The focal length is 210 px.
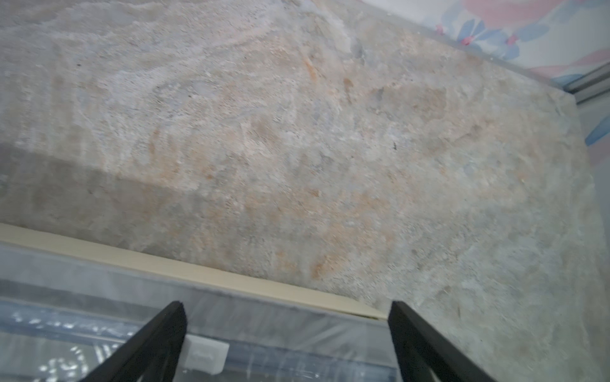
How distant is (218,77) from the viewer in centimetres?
20.3

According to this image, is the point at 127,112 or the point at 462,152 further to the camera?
the point at 462,152

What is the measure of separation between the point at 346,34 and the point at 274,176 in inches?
7.50

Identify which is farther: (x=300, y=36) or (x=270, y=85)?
(x=300, y=36)

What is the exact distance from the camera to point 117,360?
6.0 cm

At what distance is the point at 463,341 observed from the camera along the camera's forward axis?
204 mm

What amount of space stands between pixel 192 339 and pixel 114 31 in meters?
0.24

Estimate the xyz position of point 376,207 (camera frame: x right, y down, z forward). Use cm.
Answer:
(8.4, 1.5, 21.4)

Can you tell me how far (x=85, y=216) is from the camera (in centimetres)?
15.5

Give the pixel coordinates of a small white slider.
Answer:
(204, 358)

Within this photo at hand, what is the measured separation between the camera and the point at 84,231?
0.15m

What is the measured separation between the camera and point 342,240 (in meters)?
0.20

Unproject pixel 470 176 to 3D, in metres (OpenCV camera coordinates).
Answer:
(0.212, -0.016, 0.253)

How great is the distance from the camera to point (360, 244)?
0.660ft

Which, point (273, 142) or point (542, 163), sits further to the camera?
point (542, 163)

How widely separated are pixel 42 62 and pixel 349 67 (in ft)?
0.91

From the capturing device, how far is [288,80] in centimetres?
22.2

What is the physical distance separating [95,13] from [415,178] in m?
0.34
